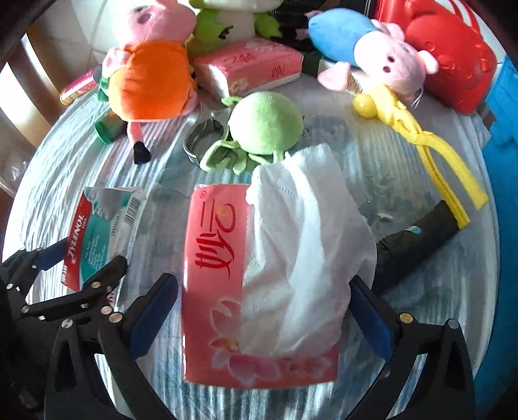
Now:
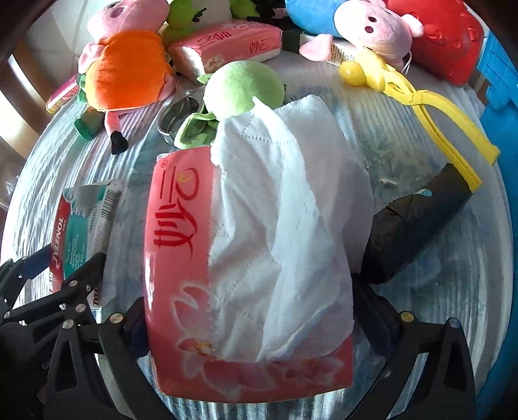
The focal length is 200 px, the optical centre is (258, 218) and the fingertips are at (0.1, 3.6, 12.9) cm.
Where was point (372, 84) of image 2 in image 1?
[382, 118]
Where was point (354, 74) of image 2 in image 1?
[366, 108]
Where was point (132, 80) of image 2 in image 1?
[158, 93]
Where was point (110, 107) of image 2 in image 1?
[135, 117]
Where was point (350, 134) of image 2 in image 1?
[357, 169]
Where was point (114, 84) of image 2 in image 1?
[139, 95]
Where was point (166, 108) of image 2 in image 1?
[191, 127]
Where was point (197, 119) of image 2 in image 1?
[223, 146]
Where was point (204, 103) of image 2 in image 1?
[229, 130]
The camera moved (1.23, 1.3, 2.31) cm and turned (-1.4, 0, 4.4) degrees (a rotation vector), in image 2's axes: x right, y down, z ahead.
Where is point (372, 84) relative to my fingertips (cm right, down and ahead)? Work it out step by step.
Match in image 1: (382, 118)
Lens distortion: too large to triangulate
Depth by eye ≈ 15.4 cm
Right of the camera ≈ 12.4 cm
Down from the camera ≈ -14.7 cm
From the fingertips = (right, down, depth) - fingertips = (12.4, -14.7, 15.4) - (0.1, 3.6, 12.9) = (12.3, -18.3, 2.5) cm
Between the fingers? no
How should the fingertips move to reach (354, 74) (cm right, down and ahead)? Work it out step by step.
Match in image 1: (366, 108)
Lens distortion: too large to triangulate
Depth by eye ≈ 15.5 cm
Right of the camera ≈ 10.3 cm
Down from the camera ≈ -15.6 cm
From the fingertips = (right, down, depth) - fingertips = (10.3, -15.6, 15.5) - (0.1, 3.6, 12.9) = (10.2, -19.2, 2.6) cm
Between the fingers? no
